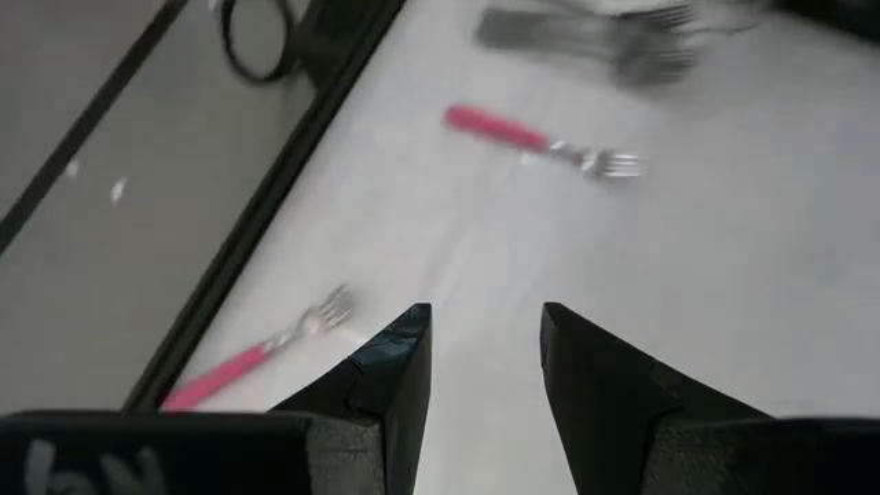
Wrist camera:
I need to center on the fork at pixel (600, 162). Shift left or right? Right for the fork at pixel (600, 162).
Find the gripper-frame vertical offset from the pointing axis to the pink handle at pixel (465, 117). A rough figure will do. It's 31 mm up.
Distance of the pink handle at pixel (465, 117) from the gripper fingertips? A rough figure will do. It measures 340 mm.
